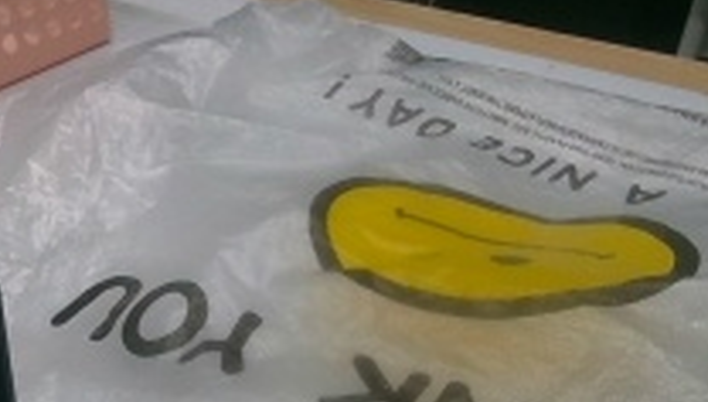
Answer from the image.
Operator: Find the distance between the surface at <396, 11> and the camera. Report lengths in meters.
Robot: About 0.521m.
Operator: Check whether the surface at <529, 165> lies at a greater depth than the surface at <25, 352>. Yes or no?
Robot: Yes.
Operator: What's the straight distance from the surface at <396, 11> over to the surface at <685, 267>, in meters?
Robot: About 0.339m.
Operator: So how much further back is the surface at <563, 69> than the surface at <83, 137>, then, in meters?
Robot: About 0.121m.
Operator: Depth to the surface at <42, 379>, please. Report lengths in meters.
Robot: About 0.215m.
